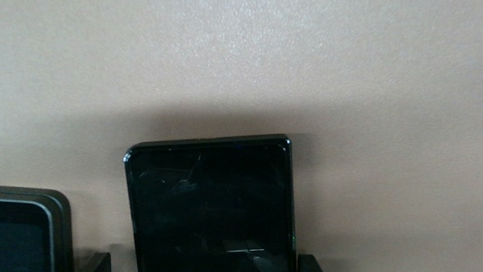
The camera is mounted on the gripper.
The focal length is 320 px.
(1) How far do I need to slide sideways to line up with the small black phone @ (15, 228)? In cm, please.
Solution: left: 8.2 cm
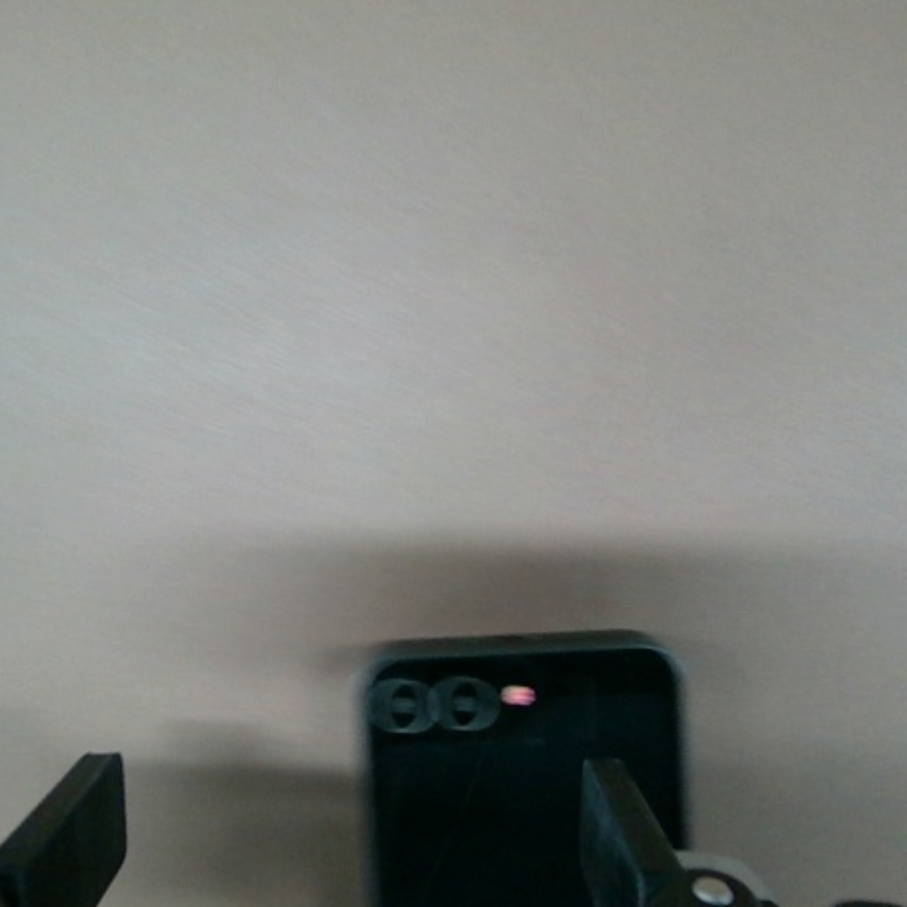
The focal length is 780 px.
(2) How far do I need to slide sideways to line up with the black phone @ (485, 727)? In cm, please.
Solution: right: 2.7 cm
